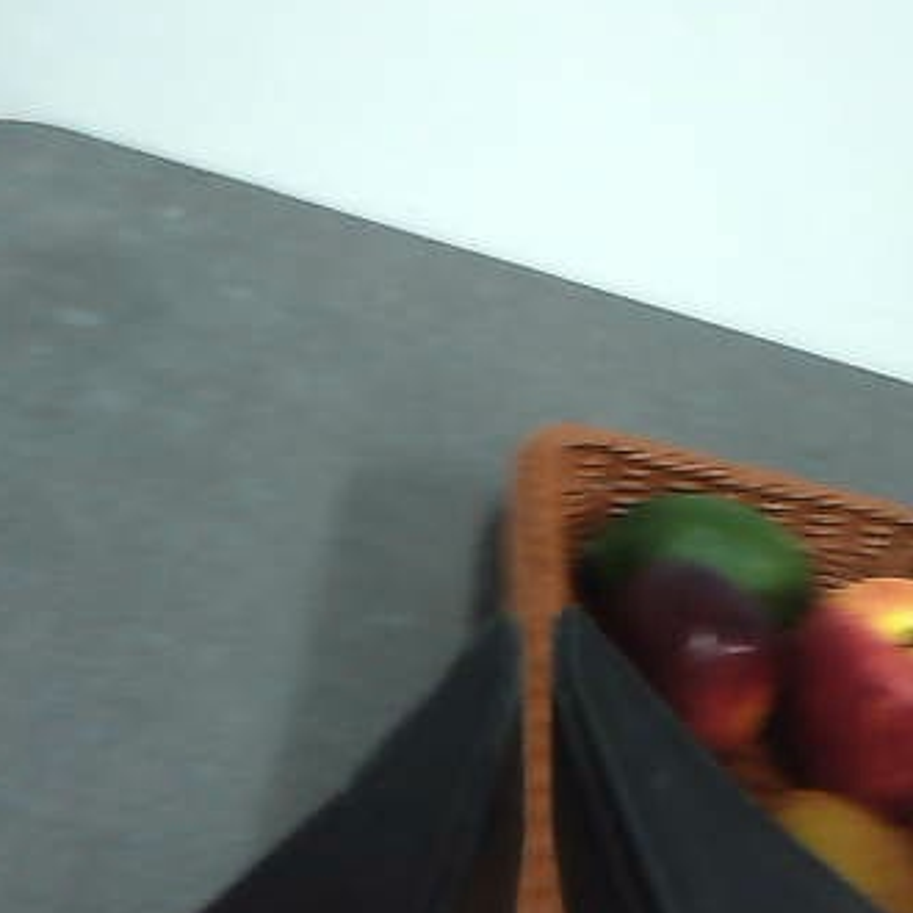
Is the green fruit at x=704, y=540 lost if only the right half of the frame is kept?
no

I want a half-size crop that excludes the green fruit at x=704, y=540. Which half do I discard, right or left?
right

